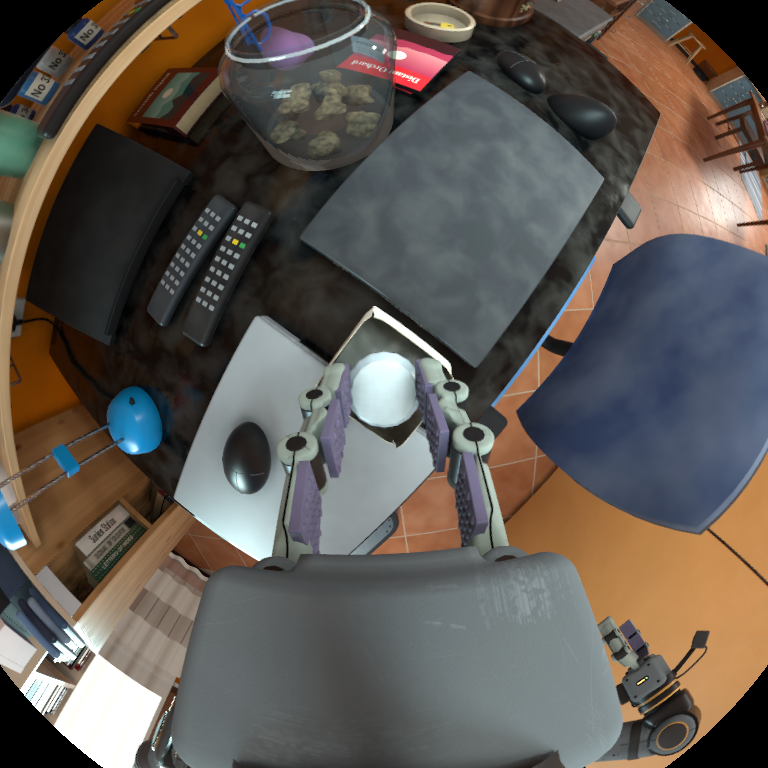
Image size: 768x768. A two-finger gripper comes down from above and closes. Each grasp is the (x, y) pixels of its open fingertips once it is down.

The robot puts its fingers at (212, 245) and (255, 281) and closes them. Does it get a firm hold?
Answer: No

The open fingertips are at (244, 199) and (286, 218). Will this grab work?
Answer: No

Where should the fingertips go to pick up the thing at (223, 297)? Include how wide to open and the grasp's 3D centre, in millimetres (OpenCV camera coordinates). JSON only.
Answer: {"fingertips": [[201, 275], [258, 263]], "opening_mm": 86, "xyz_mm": [-193, -142, 300]}

